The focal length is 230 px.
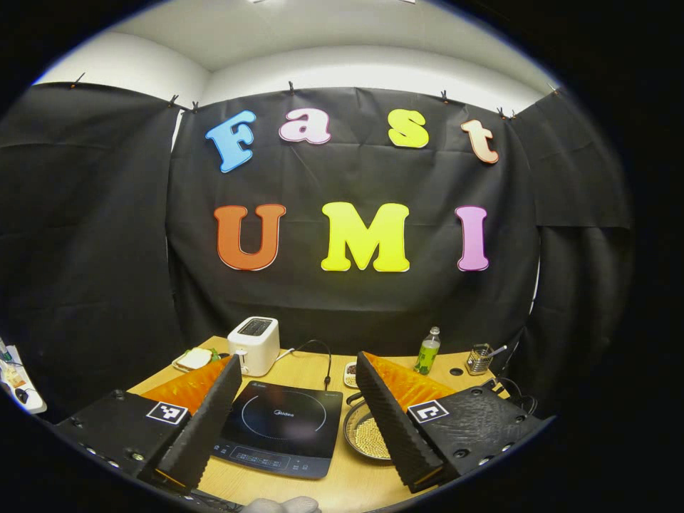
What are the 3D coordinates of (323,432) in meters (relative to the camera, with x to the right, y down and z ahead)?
(-0.016, 0.426, 0.347)

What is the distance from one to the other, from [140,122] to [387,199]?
1229 mm

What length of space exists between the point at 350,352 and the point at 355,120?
1.129 meters

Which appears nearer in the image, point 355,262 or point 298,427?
point 298,427

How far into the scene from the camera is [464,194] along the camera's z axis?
86.2 cm

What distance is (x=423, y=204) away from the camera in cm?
86.3

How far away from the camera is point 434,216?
0.863 meters

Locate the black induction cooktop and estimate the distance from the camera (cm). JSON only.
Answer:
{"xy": [280, 427], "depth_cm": 34.4}

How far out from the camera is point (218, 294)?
2.764 feet

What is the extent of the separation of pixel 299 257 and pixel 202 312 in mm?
527

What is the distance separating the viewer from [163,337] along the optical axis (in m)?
0.717

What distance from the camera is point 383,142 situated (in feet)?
2.805

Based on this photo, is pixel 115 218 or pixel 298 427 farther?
pixel 115 218

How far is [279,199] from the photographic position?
85.7 centimetres

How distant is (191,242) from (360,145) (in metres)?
0.867

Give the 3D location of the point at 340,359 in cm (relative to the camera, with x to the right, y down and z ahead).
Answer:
(0.7, 42.3, 75.4)

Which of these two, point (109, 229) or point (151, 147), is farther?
point (151, 147)

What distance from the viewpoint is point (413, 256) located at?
86.0 cm
